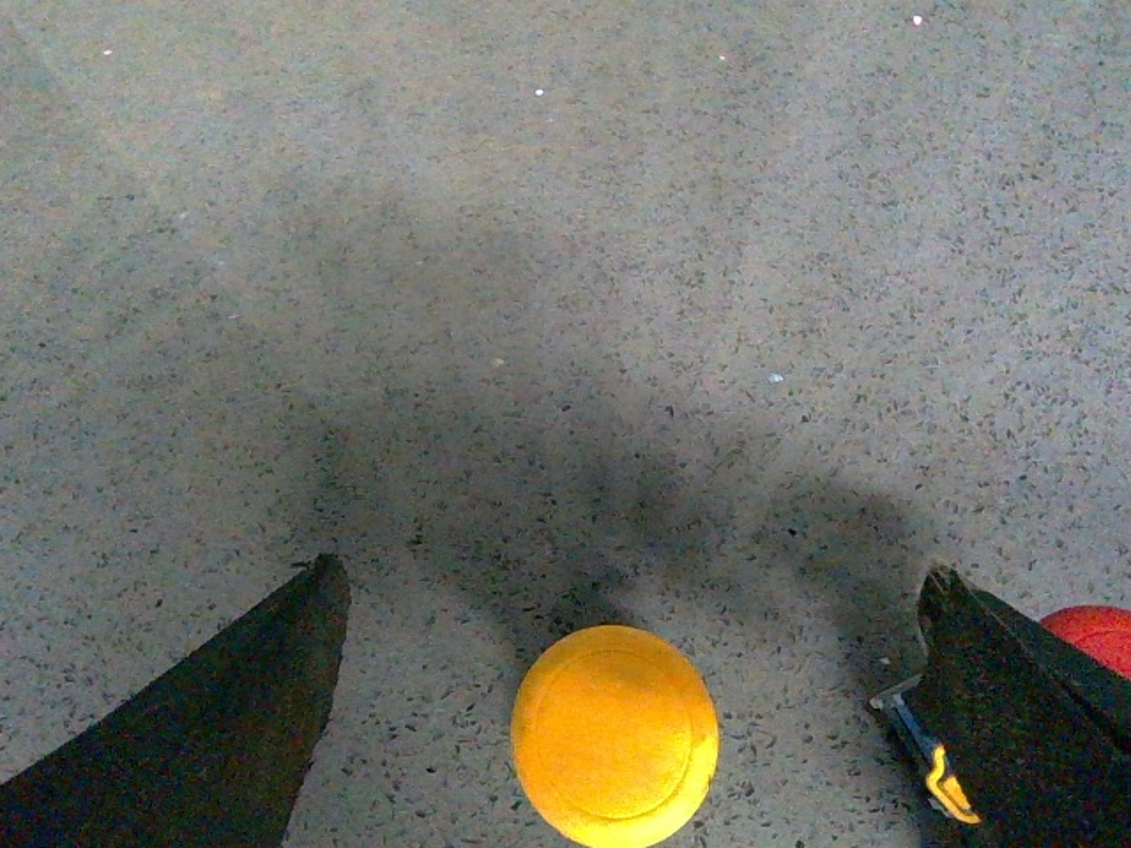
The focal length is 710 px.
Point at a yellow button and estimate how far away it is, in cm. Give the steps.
Position in the image: (615, 734)
Endpoints: (511, 736), (720, 736)
Size in pixels = 720 − 511 = 209 px
Physical size ≈ 3.8 cm
Depth = focal length × physical size ÷ size in pixels = 710 × 3.8 ÷ 209 = 12.9 cm
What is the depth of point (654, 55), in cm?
33.1
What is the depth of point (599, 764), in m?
0.123
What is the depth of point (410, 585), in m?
0.216
